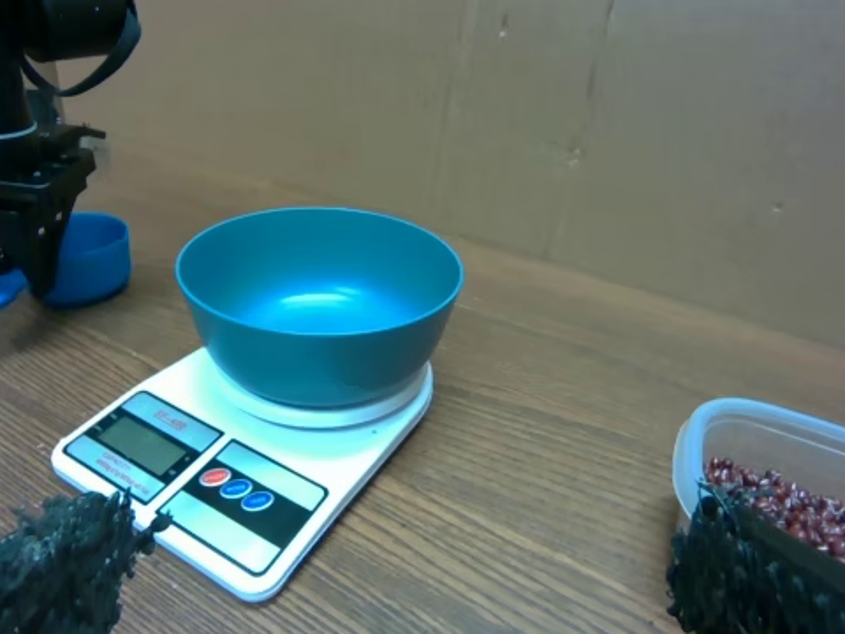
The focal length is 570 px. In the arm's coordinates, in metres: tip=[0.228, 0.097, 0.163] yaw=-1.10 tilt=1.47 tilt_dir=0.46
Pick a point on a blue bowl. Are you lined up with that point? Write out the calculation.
Blue bowl: at (321, 284)
Spot straight below the gripper: below the image
Gap right in the image ≈ -0.055 m
Gap up in the image ≈ 0.309 m
Image right, in the arm's axes = (cos(yaw), sin(yaw)) = (cos(-1.10), sin(-1.10)) = (0.454, -0.891)
Image up, in the arm's axes = (-sin(yaw), cos(yaw)) = (0.891, 0.454)
Move = gap right * image right + gap up * image up = -0.055 * (0.454, -0.891) + 0.309 * (0.891, 0.454) = (0.250, 0.189) m
Target = tip + move = (0.228, 0.097) + (0.250, 0.189) = (0.478, 0.286) m
Length of the move = sqrt(0.250^2 + 0.189^2) = 0.313 m
Lined up (within 0.02 m)? 0.313 >= 0.02, so no
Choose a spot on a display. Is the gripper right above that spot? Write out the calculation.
Display: at (145, 448)
Spot straight below the gripper: below the image
Gap right in the image ≈ -0.129 m
Gap up in the image ≈ 0.166 m
Image right, in the arm's axes = (cos(yaw), sin(yaw)) = (cos(-1.10), sin(-1.10)) = (0.454, -0.891)
Image up, in the arm's axes = (-sin(yaw), cos(yaw)) = (0.891, 0.454)
Move = gap right * image right + gap up * image up = -0.129 * (0.454, -0.891) + 0.166 * (0.891, 0.454) = (0.089, 0.190) m
Target = tip + move = (0.228, 0.097) + (0.089, 0.190) = (0.317, 0.287) m
Length of the move = sqrt(0.089^2 + 0.190^2) = 0.210 m
Lined up (within 0.02 m)? 0.210 >= 0.02, so no
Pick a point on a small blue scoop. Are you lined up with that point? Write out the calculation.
Small blue scoop: at (94, 256)
Spot straight below the gripper: below the image
Gap right in the image ≈ -0.232 m
Gap up in the image ≈ 0.331 m
Image right, in the arm's axes = (cos(yaw), sin(yaw)) = (cos(-1.10), sin(-1.10)) = (0.454, -0.891)
Image up, in the arm's axes = (-sin(yaw), cos(yaw)) = (0.891, 0.454)
Move = gap right * image right + gap up * image up = -0.232 * (0.454, -0.891) + 0.331 * (0.891, 0.454) = (0.190, 0.357) m
Target = tip + move = (0.228, 0.097) + (0.190, 0.357) = (0.418, 0.454) m
Length of the move = sqrt(0.190^2 + 0.357^2) = 0.404 m
Lined up (within 0.02 m)? 0.404 >= 0.02, so no
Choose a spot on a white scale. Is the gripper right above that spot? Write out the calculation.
White scale: at (254, 467)
Spot straight below the gripper: below the image
Gap right in the image ≈ -0.068 m
Gap up in the image ≈ 0.156 m
Image right, in the arm's axes = (cos(yaw), sin(yaw)) = (cos(-1.10), sin(-1.10)) = (0.454, -0.891)
Image up, in the arm's axes = (-sin(yaw), cos(yaw)) = (0.891, 0.454)
Move = gap right * image right + gap up * image up = -0.068 * (0.454, -0.891) + 0.156 * (0.891, 0.454) = (0.108, 0.131) m
Target = tip + move = (0.228, 0.097) + (0.108, 0.131) = (0.336, 0.228) m
Length of the move = sqrt(0.108^2 + 0.131^2) = 0.170 m
Lined up (within 0.02 m)? 0.170 >= 0.02, so no
